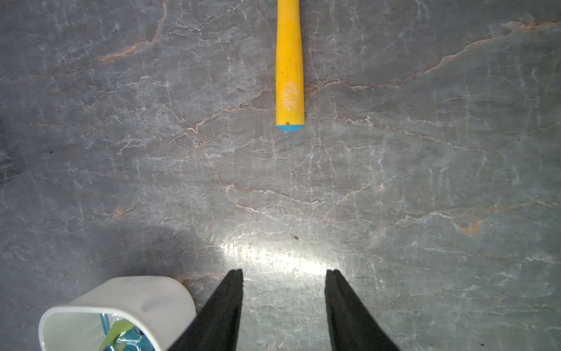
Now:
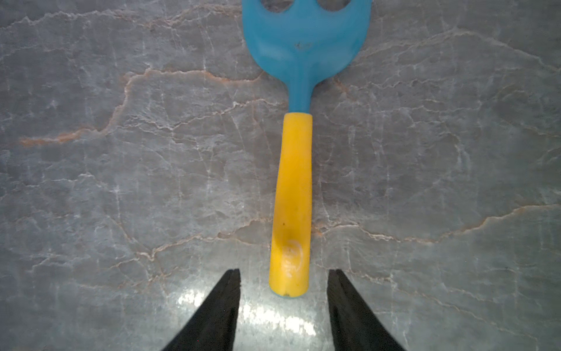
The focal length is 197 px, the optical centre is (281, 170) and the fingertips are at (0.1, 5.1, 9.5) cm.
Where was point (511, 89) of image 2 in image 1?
out of view
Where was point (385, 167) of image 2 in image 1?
[359, 30]
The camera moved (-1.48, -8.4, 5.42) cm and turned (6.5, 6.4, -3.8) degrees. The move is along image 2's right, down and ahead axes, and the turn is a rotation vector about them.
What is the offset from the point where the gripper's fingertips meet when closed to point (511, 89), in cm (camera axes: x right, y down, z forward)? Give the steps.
In image 1: out of view, so can't triangulate
Estimated depth ≈ 11.8 cm
Right of the camera ≈ 13.9 cm
Down from the camera ≈ -4.5 cm
From the fingertips = (right, down, depth) − fingertips = (13.9, -4.5, 11.8) − (0.1, 5.1, 9.5) = (13.8, -9.6, 2.3) cm
Is that point where the fingertips would close? no
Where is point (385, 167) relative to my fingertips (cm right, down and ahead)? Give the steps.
In image 1: (359, 30)
Lens distortion: small, but non-square pixels can throw off triangulation
Estimated depth ≈ 12.8 cm
Right of the camera = (x − centre x) × depth / focal length = (385 − 281) × 12.8 / 197 = 6.8 cm
Down from the camera = (y − centre y) × depth / focal length = (167 − 170) × 12.8 / 197 = -0.2 cm
From the fingertips = (right, down, depth) − fingertips = (6.8, -0.2, 12.8) − (0.1, 5.1, 9.5) = (6.7, -5.3, 3.3) cm
Is that point where the fingertips would close? no
